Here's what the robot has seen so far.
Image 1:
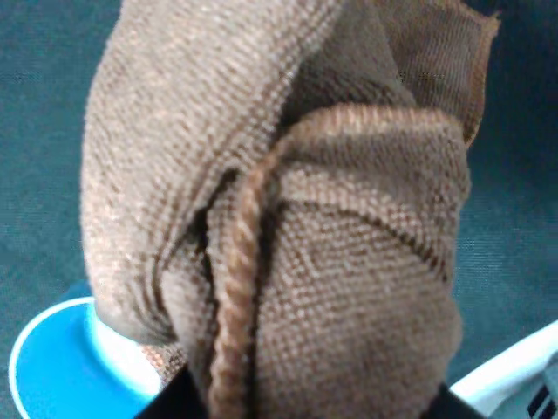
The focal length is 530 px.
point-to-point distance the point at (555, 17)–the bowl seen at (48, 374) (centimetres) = 33
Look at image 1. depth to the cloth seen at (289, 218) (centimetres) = 8
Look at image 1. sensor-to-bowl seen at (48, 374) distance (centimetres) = 31
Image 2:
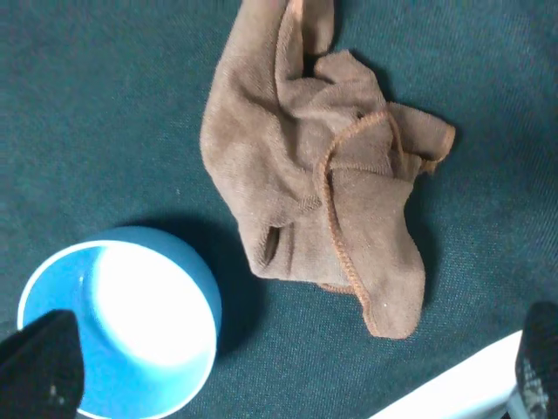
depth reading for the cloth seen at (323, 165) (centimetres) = 27
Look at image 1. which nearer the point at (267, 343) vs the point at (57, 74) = point at (267, 343)
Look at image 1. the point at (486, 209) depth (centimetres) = 30
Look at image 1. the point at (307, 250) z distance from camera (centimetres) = 8
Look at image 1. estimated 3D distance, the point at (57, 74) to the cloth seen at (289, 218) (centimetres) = 25
